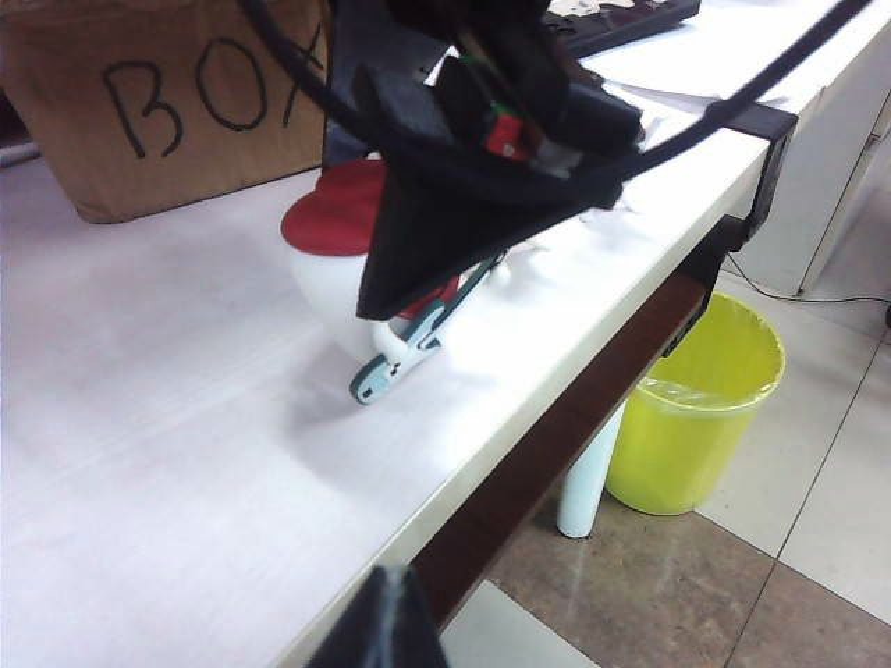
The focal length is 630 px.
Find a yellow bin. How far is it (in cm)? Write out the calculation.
Position in the image: (689, 402)
Endpoints: (630, 507), (753, 311)
Size in the image = sqrt((753 - 630)**2 + (507 - 311)**2) = 231 px
Actual size ~ 34.2 cm
Depth = focal length * actual size / size in the image = 630 * 34.2 / 231 = 93.3 cm
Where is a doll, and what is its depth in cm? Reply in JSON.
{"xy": [326, 270], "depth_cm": 21.1}
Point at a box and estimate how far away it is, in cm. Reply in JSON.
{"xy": [153, 113], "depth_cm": 31.4}
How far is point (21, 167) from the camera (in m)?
0.379
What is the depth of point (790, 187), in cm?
119.9
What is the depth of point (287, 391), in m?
0.246
